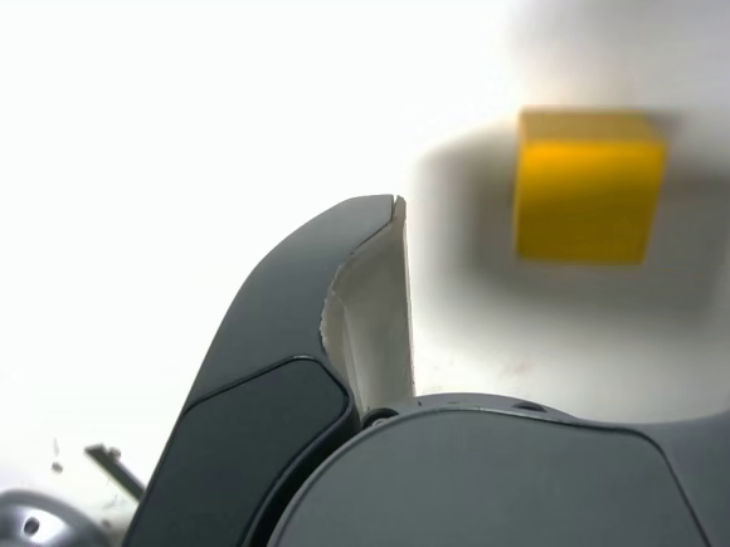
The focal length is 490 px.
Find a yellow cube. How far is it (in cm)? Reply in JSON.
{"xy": [592, 166], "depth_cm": 14.5}
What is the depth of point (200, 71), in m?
0.192
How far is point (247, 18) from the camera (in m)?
0.179
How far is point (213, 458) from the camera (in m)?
0.062
